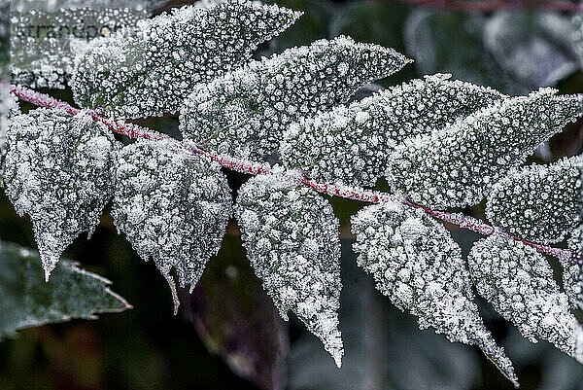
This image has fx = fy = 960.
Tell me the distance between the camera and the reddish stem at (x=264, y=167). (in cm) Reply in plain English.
The image puts the reddish stem at (x=264, y=167) at a depth of 13.6 centimetres.

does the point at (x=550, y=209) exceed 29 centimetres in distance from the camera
No

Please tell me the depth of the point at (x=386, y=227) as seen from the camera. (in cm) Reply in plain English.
The point at (x=386, y=227) lies at roughly 13.1 centimetres from the camera.

